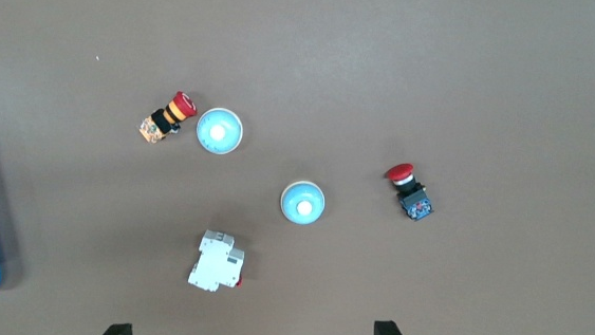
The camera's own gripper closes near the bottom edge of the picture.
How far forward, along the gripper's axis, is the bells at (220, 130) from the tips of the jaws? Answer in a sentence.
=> The bells at (220, 130) are 15.3 inches ahead.
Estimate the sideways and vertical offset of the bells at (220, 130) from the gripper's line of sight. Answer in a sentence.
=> Correction is 2.5 inches to the left and 3.2 inches up.
